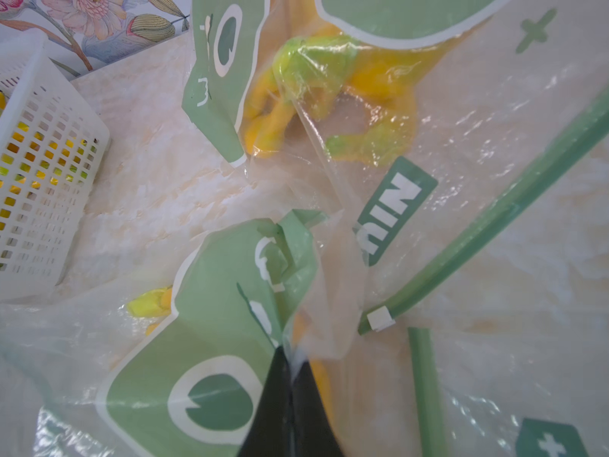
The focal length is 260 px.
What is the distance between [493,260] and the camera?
6.65 inches

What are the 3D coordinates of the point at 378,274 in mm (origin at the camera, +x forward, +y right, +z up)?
(186, 52, -30)

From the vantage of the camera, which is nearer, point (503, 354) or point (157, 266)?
point (503, 354)

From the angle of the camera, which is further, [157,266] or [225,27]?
[157,266]

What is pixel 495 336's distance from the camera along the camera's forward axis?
15.8 centimetres

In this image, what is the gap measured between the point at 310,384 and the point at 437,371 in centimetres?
12.3

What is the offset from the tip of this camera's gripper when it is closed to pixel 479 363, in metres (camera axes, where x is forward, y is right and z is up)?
(0.060, 0.105, -0.027)

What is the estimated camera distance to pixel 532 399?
14.6 centimetres

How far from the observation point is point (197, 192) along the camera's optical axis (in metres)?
0.252

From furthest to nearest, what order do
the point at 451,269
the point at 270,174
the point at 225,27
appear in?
the point at 270,174 → the point at 225,27 → the point at 451,269

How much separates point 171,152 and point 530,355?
338mm

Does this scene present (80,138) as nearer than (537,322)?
No

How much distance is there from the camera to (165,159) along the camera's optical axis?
0.278m

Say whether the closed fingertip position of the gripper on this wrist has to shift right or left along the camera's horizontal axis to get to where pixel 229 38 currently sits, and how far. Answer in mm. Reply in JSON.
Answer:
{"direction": "left", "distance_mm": 49}

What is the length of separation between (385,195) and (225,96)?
136 mm

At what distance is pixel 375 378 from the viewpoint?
0.170 m

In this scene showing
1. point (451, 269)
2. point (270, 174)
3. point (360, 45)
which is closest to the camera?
point (360, 45)

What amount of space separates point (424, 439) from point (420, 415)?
0.011m

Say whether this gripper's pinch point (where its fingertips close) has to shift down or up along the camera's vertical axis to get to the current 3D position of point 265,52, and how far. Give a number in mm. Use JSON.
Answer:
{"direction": "up", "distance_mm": 146}

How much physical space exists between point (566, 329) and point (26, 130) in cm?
42.7

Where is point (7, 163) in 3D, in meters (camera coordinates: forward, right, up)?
(0.207, -0.256, 0.052)

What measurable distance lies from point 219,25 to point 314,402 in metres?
0.225

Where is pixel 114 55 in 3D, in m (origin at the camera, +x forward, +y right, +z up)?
(0.395, -0.312, 0.264)

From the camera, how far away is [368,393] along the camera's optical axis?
0.169 metres

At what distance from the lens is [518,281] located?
16.3cm

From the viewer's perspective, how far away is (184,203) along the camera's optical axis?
253 mm

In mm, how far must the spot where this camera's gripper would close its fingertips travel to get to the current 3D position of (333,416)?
98
